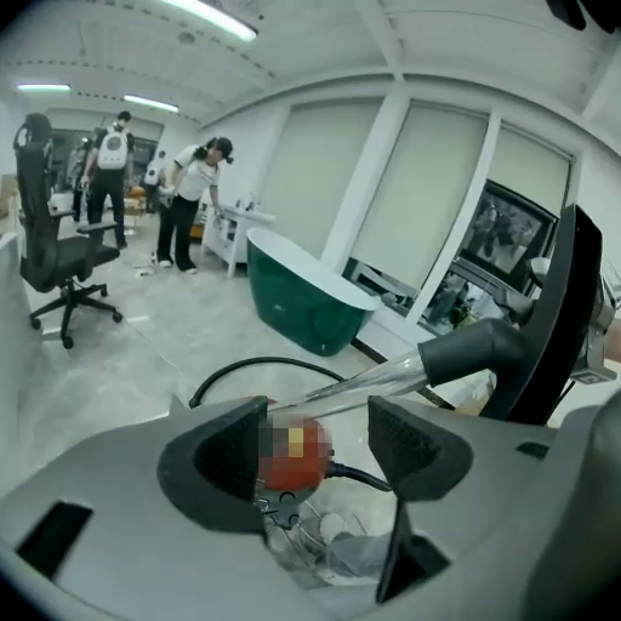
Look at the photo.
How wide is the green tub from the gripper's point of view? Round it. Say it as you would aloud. ninety-nine centimetres
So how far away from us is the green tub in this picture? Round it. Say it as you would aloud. one hundred twenty-four centimetres
